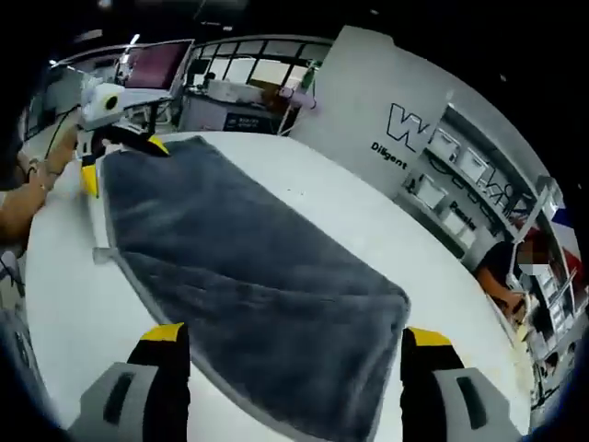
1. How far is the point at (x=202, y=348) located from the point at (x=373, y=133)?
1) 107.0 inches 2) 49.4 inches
1
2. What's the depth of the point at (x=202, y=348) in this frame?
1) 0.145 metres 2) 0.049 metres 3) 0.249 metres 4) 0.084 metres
1
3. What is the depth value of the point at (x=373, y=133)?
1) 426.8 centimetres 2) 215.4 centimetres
2
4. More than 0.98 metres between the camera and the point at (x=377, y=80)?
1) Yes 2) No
1
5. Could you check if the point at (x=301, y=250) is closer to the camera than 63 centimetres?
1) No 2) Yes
2
